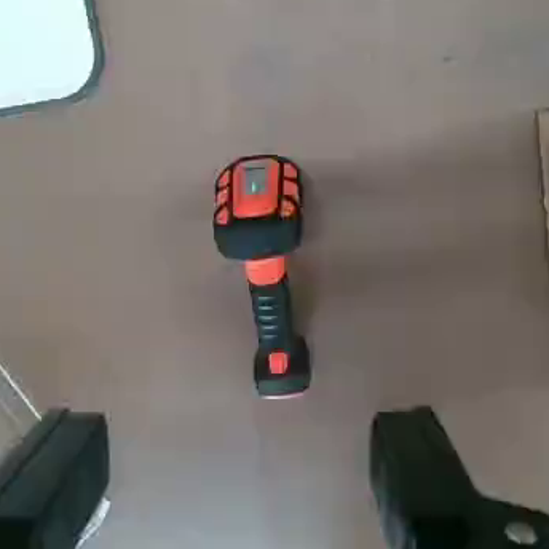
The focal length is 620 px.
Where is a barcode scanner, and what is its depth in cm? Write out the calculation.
Position in the image: (257, 192)
Opposite edges: (256, 157), (267, 396)
Apparent span = sqrt((267 - 256)**2 + (396 - 157)**2) = 239 px
Physical span ~ 20.1 cm
Distance from the camera = focal length * physical span / apparent span = 620 * 20.1 / 239 = 52.1 cm
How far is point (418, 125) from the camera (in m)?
0.53
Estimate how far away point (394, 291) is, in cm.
56.2
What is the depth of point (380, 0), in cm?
50.8
